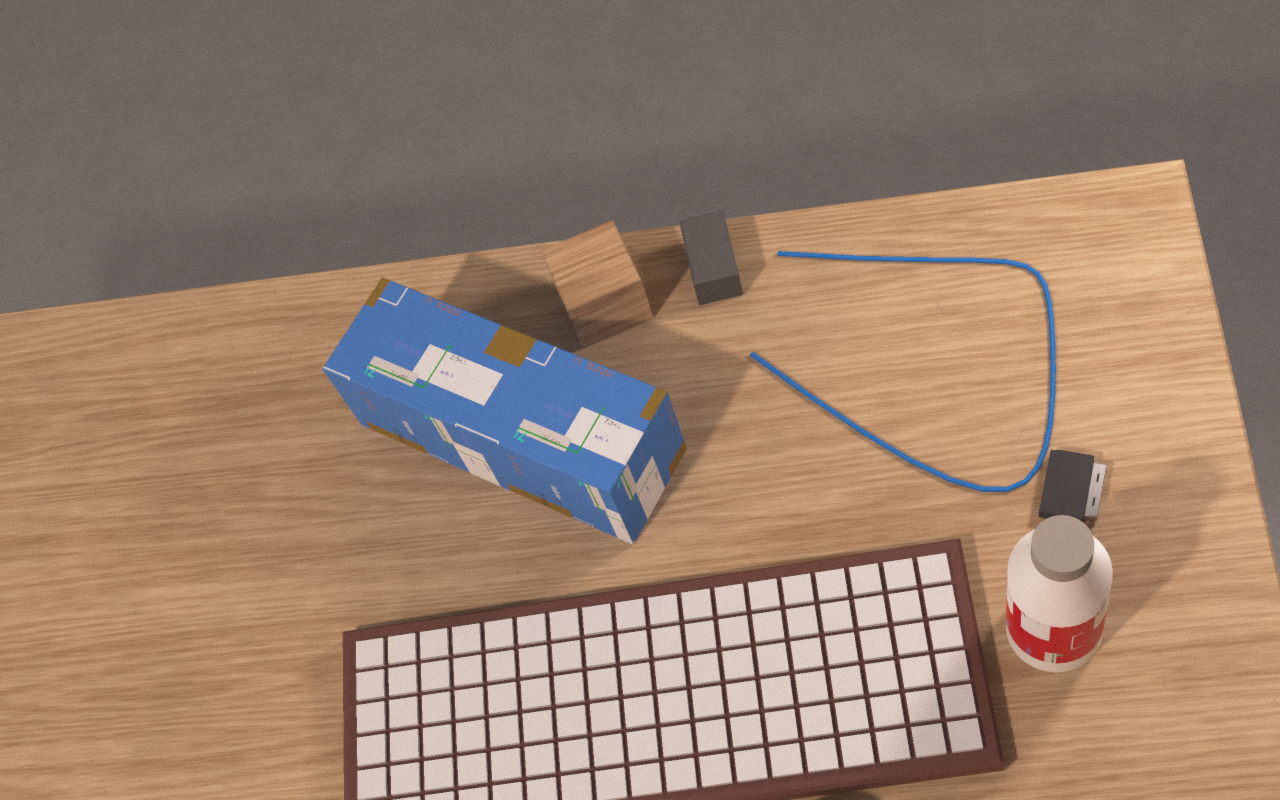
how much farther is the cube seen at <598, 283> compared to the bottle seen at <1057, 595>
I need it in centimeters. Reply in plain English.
It's 18.7 cm deeper.

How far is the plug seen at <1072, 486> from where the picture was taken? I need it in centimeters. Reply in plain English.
Its depth is about 97.4 cm.

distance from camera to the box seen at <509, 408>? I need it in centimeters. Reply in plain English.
Roughly 98.3 cm from the viewpoint.

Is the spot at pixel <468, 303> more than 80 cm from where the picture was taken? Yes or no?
yes

